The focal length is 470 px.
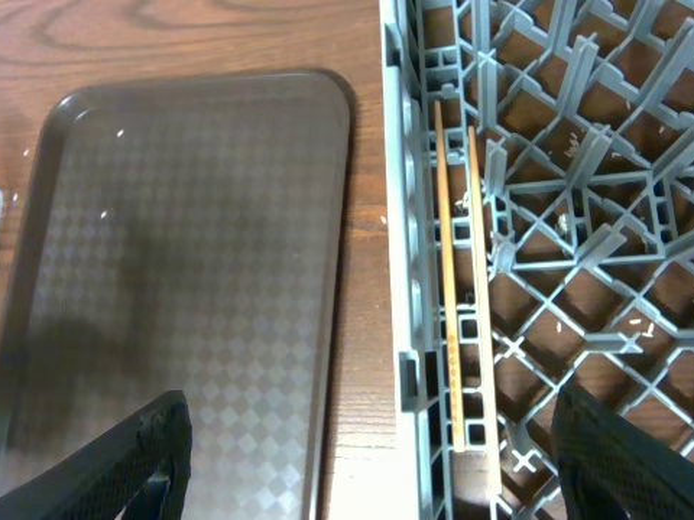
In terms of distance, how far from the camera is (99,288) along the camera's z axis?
416 mm

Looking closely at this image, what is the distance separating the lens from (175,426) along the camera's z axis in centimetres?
8.7

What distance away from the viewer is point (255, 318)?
0.369 m

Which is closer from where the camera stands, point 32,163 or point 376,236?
point 376,236

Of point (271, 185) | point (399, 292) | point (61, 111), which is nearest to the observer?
point (399, 292)

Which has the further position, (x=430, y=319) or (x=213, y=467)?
(x=213, y=467)

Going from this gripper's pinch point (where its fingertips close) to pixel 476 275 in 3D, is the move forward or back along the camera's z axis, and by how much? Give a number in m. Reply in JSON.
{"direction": "forward", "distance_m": 0.212}

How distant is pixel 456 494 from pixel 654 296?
0.181m

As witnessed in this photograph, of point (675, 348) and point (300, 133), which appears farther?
point (300, 133)

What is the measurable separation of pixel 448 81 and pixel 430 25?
0.185ft

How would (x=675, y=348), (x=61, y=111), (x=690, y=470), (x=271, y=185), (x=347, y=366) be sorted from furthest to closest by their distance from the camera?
(x=61, y=111) → (x=271, y=185) → (x=347, y=366) → (x=675, y=348) → (x=690, y=470)

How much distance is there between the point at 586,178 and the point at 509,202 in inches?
1.98

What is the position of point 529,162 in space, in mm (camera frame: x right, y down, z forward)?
(128, -68, 320)

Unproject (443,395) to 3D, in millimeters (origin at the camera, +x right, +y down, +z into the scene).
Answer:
(63, 88, 302)

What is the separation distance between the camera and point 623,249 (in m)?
0.293

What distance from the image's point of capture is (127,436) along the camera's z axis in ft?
0.233

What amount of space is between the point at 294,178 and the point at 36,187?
251mm

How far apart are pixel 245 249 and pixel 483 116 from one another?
208 mm

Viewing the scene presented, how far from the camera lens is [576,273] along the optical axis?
30.4 cm

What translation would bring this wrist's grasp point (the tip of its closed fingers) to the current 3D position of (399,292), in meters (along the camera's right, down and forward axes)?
(0.022, -0.018, 0.146)

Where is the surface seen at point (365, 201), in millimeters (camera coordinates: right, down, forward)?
(15, -45, 362)

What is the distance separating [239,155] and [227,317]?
135 millimetres

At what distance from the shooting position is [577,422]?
0.275ft

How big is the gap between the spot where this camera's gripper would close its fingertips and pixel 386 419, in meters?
0.247

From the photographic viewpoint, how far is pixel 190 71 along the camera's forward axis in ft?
1.420

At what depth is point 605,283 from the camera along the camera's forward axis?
0.298 m

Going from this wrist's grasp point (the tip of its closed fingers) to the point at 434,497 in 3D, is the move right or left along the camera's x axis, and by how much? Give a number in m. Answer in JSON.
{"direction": "right", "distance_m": 0.047}
